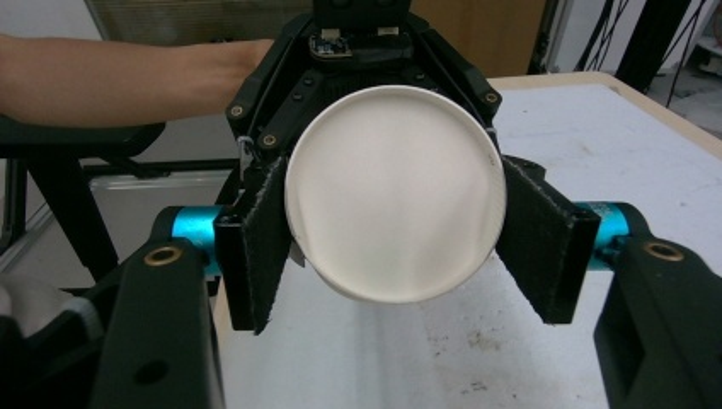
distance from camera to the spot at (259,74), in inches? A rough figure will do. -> Around 7 in.
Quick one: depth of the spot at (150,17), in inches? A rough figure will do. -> The spot at (150,17) sits about 85 in away.
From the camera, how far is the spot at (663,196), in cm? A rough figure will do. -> Its depth is about 35 cm.
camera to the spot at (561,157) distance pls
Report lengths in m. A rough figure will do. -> Roughly 0.41 m.
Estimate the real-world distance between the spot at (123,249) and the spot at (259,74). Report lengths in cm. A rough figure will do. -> My estimate is 143 cm.
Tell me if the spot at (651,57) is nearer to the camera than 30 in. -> No
